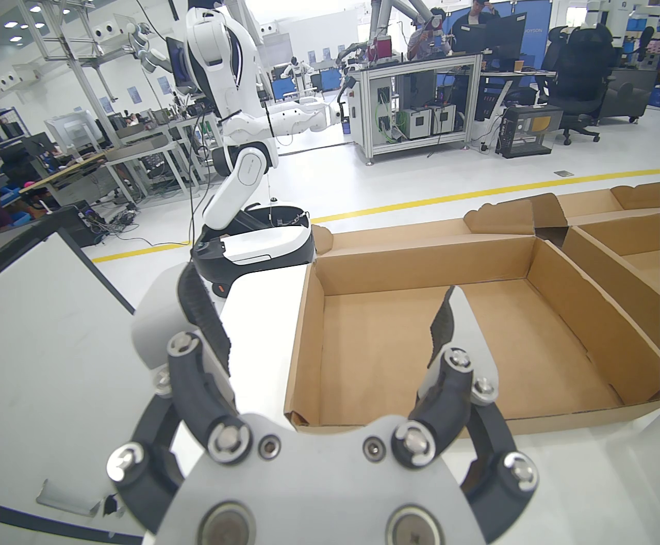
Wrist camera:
Input: Estimate the real-world distance between the point at (104, 246) and the point at (414, 204). (Unit: m) Format: JSON
Output: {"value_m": 3.18}
Input: Guess how far the point at (571, 225) is from the lens. (Unit: m) Format: JSON
Output: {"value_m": 0.33}
Input: State how much farther from the camera the point at (104, 246) is than the point at (495, 252). (Unit: m) Format: JSON
Output: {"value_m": 2.21}
